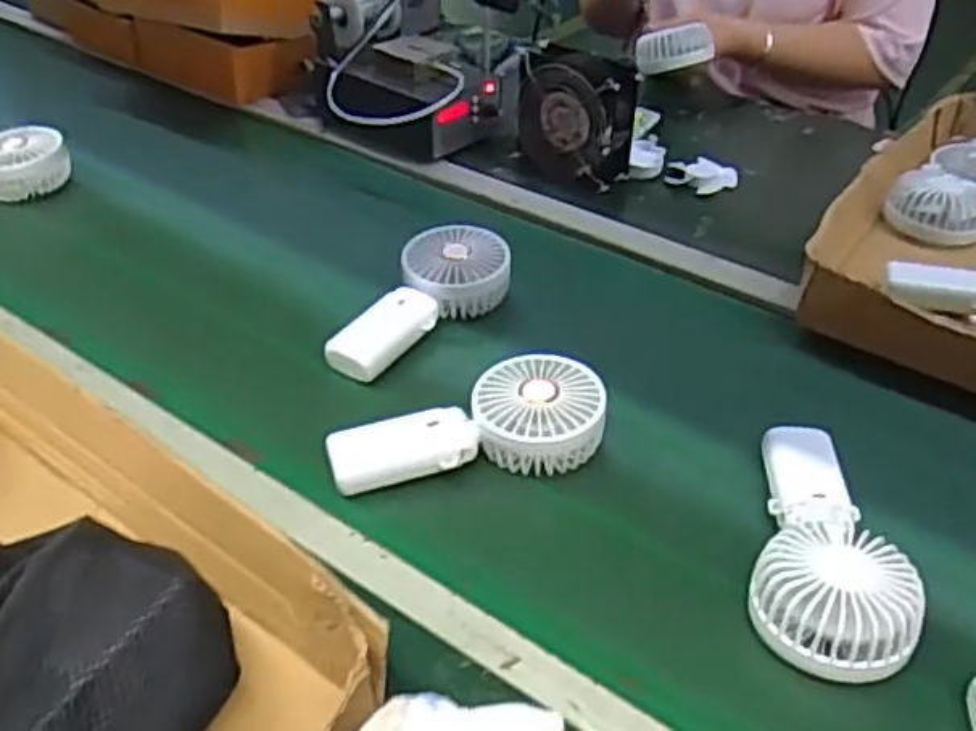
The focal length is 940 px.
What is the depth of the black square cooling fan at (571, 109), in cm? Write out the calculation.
Opposite edges: (575, 49), (575, 184)
Real size: about 13.8 cm
Size in the image = 184 - 49 = 135 px
Distance = focal length * real size / size in the image = 940 * 13.8 / 135 = 96.1 cm
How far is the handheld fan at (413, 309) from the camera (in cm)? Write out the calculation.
Opposite edges: (324, 356), (510, 246)
Real size: about 17.1 cm
Size in the image = sqrt((510 - 324)^2 + (356 - 246)^2) = 216 px
Distance = focal length * real size / size in the image = 940 * 17.1 / 216 = 74.4 cm
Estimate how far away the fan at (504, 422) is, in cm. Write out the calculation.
Opposite edges: (324, 438), (606, 408)
Real size: about 19.0 cm
Size in the image = sqrt((606 - 324)^2 + (438 - 408)^2) = 284 px
Distance = focal length * real size / size in the image = 940 * 19.0 / 284 = 62.9 cm
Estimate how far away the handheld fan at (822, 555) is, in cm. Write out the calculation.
Opposite edges: (825, 431), (825, 680)
Real size: about 14.8 cm
Size in the image = 680 - 431 = 249 px
Distance = focal length * real size / size in the image = 940 * 14.8 / 249 = 55.9 cm
